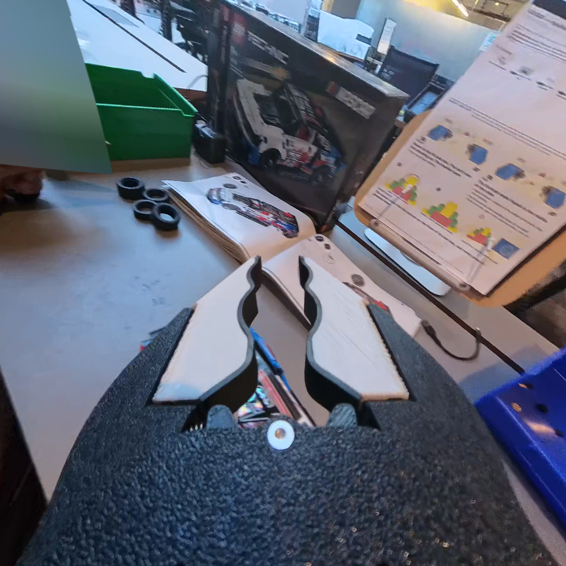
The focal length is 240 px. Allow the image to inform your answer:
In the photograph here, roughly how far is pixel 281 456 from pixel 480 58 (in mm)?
667

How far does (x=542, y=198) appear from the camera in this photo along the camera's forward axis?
1.260ft

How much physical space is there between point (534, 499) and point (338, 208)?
50.9 cm

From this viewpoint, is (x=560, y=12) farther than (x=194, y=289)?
Yes

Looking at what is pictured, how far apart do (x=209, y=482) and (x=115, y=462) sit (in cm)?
2.3

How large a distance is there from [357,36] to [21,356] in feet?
16.977

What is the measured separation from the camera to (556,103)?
0.383 metres

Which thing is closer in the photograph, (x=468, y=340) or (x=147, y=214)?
(x=147, y=214)

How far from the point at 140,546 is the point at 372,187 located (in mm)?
549

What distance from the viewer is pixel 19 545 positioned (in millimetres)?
239

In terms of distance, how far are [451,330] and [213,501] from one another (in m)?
0.531

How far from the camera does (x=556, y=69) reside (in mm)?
389

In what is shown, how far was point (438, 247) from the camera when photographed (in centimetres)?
44.4

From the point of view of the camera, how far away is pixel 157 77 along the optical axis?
574mm

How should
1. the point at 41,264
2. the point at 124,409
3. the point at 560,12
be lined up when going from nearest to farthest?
the point at 124,409
the point at 41,264
the point at 560,12

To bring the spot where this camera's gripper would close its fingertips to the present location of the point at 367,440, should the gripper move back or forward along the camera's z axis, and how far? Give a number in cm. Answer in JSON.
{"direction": "back", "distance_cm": 10.2}

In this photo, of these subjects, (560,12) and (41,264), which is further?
(560,12)

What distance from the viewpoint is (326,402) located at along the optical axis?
73mm

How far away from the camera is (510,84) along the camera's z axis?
1.323 feet

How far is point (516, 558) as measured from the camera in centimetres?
3.8

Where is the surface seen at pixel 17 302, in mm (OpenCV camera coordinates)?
(-305, 22, 273)

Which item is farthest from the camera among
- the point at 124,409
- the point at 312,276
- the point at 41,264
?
the point at 41,264

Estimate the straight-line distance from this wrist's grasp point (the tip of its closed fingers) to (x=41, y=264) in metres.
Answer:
0.348

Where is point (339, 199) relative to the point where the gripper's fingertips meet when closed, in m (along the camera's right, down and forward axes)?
(0.112, -0.150, 0.312)

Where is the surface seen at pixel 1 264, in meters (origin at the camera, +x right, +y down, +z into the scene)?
(-0.347, -0.022, 0.293)

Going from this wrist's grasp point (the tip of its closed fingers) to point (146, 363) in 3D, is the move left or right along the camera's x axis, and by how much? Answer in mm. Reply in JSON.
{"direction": "left", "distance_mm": 41}

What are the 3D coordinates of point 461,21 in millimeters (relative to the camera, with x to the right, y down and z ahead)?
(2593, -3805, 3450)
